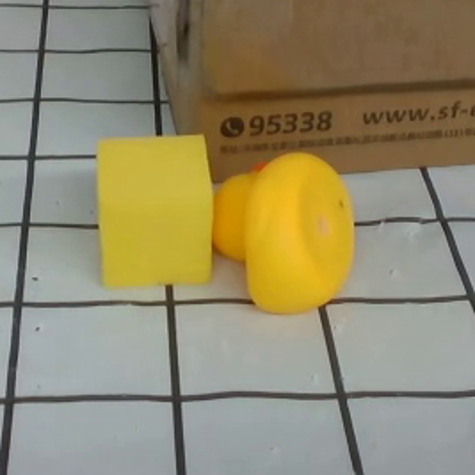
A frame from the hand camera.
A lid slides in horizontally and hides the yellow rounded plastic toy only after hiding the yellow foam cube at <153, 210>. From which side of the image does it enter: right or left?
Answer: left
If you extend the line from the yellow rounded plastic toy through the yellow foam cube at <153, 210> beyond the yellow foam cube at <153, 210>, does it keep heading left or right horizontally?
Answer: left
